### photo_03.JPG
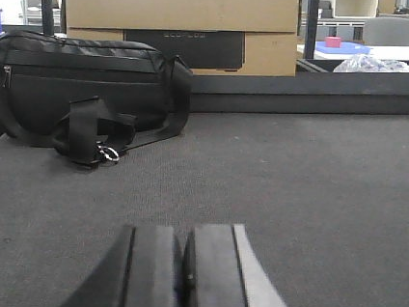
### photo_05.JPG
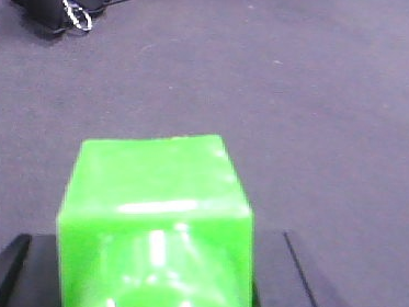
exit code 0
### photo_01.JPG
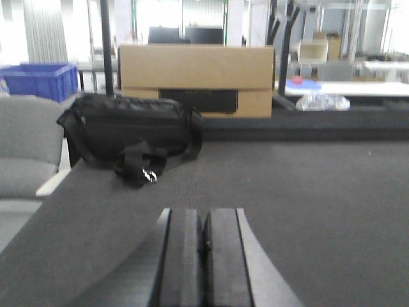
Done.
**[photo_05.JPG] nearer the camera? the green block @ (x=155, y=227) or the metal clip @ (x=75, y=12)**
the green block

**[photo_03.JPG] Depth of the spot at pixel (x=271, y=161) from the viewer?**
~0.685 m

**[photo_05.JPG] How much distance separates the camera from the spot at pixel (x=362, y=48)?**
~0.648 m

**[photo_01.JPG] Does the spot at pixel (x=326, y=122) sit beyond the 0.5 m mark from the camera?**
yes

